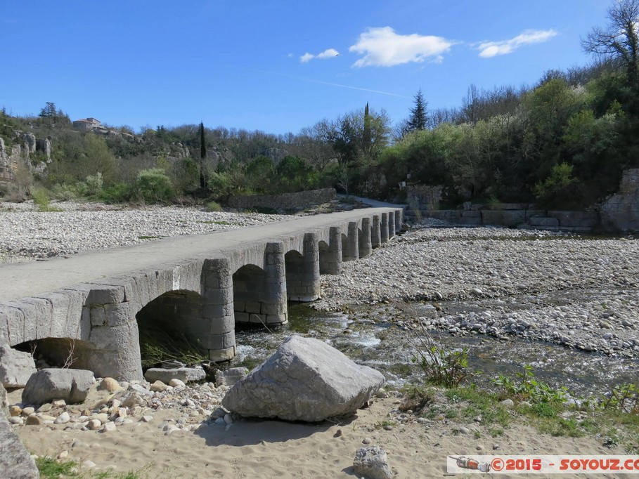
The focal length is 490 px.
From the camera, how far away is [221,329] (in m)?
9.02

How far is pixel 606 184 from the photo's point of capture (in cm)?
3054

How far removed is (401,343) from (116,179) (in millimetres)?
50582

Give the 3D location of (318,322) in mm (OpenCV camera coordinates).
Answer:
(-22, 2025, 11928)

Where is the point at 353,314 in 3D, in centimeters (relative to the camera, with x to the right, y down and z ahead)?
(85, 190, 1250)

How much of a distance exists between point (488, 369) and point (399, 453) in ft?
14.9

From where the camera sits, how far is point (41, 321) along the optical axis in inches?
211

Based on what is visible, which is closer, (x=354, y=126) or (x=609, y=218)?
(x=609, y=218)

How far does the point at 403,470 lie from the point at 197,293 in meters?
5.57

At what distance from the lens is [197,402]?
5578 mm

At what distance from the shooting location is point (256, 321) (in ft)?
39.0

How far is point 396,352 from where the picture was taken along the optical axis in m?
9.20

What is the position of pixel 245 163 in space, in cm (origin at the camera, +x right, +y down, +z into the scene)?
(-736, -760, 4860)

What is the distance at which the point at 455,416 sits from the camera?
16.7ft

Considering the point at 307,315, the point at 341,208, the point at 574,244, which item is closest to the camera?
the point at 307,315

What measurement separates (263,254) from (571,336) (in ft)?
22.0

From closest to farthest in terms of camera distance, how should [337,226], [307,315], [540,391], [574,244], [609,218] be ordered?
[540,391], [307,315], [337,226], [574,244], [609,218]

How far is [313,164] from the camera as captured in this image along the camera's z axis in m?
54.4

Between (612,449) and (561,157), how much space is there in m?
33.2

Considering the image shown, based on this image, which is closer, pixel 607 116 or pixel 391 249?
pixel 391 249

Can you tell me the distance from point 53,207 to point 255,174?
56.2 ft

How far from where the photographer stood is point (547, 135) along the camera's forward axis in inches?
1368

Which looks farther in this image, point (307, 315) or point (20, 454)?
point (307, 315)
